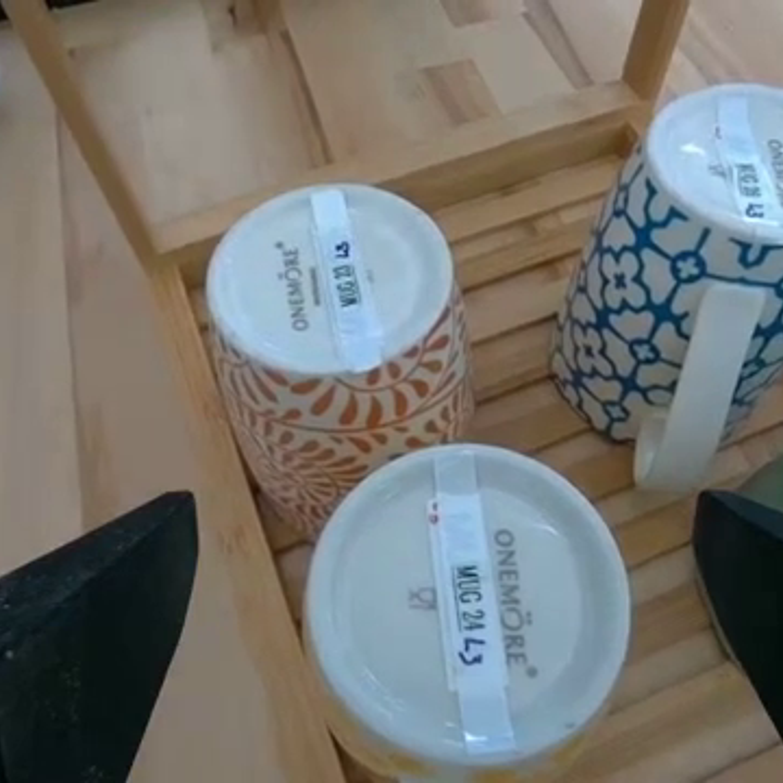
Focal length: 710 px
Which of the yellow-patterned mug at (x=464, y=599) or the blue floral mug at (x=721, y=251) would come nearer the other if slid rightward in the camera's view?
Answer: The yellow-patterned mug.
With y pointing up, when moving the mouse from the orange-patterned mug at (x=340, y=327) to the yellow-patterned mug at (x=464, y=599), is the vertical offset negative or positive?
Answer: Negative.
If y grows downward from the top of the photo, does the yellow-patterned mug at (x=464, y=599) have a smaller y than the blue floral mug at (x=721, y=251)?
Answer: No.
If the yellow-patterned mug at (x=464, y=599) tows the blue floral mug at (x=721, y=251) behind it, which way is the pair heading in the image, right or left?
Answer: Left.
